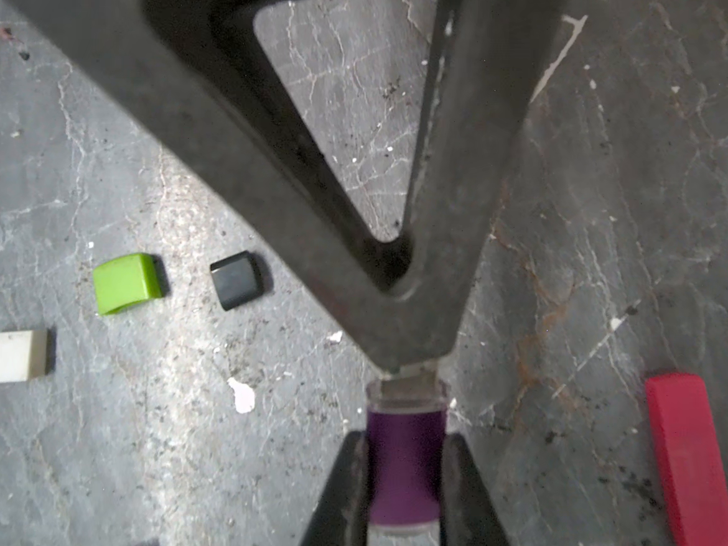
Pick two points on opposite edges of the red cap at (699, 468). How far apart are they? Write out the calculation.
Physical size ≈ 2.1 cm
Edge pixels: (661, 477), (722, 464)
Size in the image = √((722 - 661)² + (477 - 464)²) = 62 px
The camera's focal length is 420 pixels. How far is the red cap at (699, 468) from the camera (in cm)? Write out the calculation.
Distance from the camera = focal length × physical size / size in the image = 420 × 2.1 / 62 = 14.2 cm
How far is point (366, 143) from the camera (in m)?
0.166
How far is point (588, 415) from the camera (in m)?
0.155
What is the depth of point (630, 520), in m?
0.151
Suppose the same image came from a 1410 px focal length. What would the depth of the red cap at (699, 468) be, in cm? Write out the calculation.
Distance from the camera = focal length × physical size / size in the image = 1410 × 2.1 / 62 = 47.8 cm
